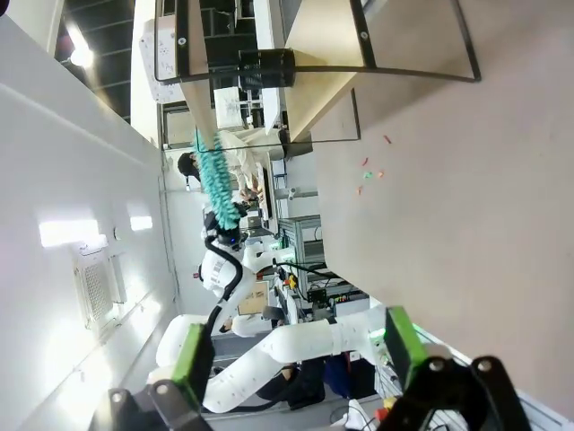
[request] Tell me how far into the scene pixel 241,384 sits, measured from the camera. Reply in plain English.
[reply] The distance between the camera and pixel 241,384 comes out to 84.4 centimeters.
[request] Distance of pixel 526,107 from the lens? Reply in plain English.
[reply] Seen from the camera, pixel 526,107 lies at a depth of 26.5 centimeters.
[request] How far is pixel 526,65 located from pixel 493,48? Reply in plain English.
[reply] Taking depth into account, pixel 526,65 and pixel 493,48 are 6.2 centimeters apart.
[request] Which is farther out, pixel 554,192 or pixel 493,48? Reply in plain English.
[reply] Between pixel 554,192 and pixel 493,48, the object deeper in the scene is pixel 493,48.
